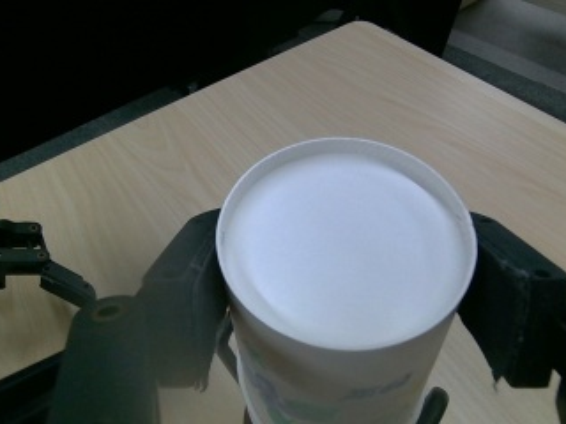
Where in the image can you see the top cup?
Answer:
<344, 241>
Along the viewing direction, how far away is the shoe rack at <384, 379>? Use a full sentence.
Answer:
I don't see the shoe rack anywhere in the frame.
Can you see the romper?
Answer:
no
